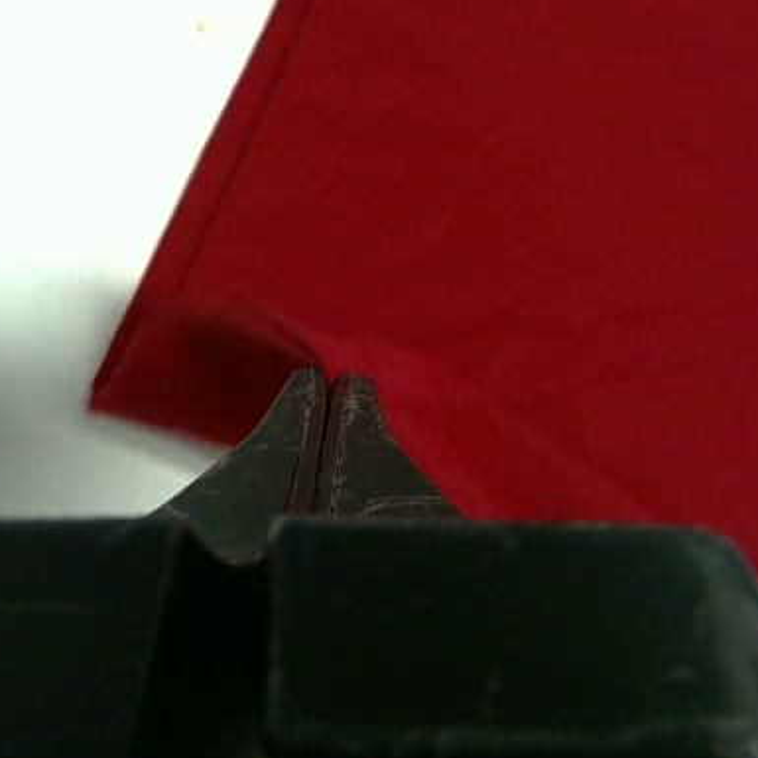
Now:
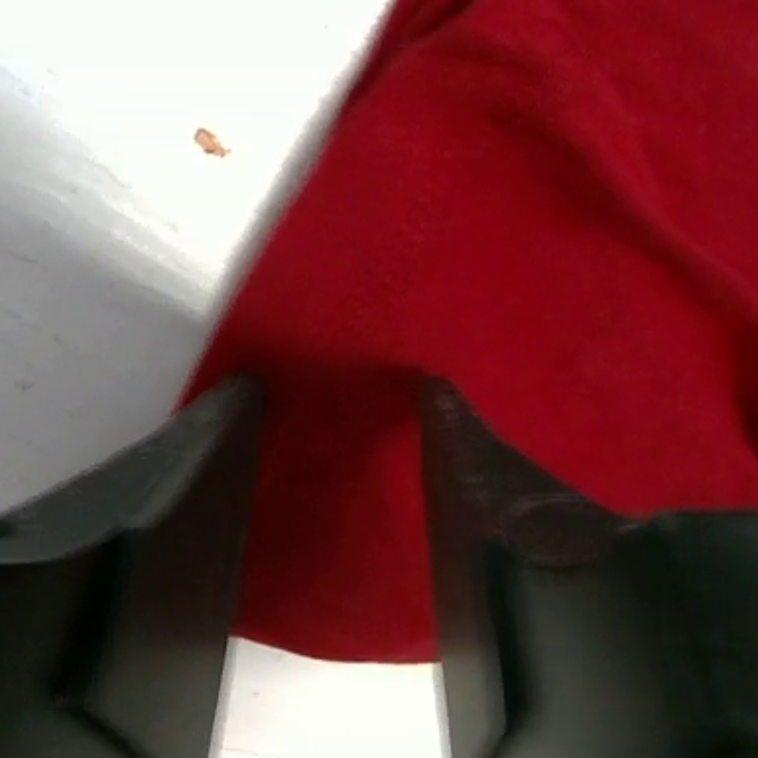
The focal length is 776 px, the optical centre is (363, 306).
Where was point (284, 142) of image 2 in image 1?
[248, 35]
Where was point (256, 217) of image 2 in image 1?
[231, 83]
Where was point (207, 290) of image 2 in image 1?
[200, 131]
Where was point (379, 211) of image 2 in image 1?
[310, 82]
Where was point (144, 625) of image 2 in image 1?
on the gripper
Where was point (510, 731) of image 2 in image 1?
on the gripper
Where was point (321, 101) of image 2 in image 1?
[270, 10]
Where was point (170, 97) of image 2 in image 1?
out of view
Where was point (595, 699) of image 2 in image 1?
on the gripper
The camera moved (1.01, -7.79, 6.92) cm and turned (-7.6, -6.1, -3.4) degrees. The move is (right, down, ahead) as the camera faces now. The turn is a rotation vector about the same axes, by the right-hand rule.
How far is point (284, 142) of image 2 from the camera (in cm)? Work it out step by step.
Same point in image 1: (248, 35)
Lens distortion: small
Corrected for the turn = (248, 35) rotated by (7.6, 6.1, 3.4) degrees = (347, -88)
Parallax in y = -88 - 142 = -230 px
Pixels from centre = -88 - 306 = -394 px
Depth = (focal length * move down - pixels from centre * move ahead) / parallax = (776 * (-7.79) - (-394) * 6.92) / (-230) = (-6045.04 - (-2726.48)) / (-230) = -3318.56 / (-230) = 14.4 cm
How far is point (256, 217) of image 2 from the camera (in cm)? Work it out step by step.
Same point in image 1: (231, 83)
Lens distortion: small
Corrected for the turn = (231, 83) rotated by (7.6, 6.1, 3.4) degrees = (328, -36)
Parallax in y = -36 - 217 = -253 px
Pixels from centre = -36 - 306 = -342 px
Depth = (focal length * move down - pixels from centre * move ahead) / parallax = (776 * (-7.79) - (-342) * 6.92) / (-253) = (-6045.04 - (-2366.64)) / (-253) = -3678.4 / (-253) = 14.5 cm
